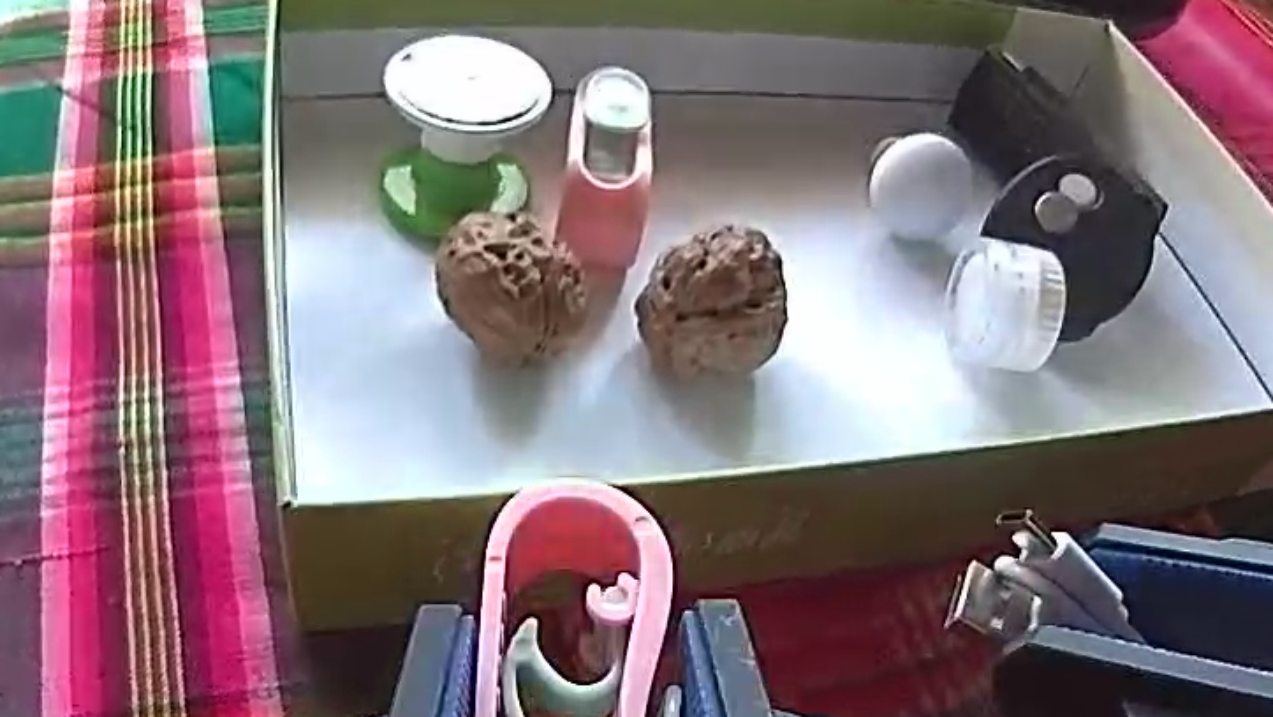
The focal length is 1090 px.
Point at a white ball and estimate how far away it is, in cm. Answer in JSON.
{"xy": [921, 185], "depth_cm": 24.3}
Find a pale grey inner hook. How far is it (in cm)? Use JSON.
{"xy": [574, 679], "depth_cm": 12.6}
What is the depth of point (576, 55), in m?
0.264
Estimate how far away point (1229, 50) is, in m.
0.395
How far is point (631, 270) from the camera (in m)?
0.232
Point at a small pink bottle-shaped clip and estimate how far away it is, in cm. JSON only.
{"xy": [610, 177], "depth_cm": 22.6}
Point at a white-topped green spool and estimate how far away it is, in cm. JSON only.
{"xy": [463, 133], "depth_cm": 20.7}
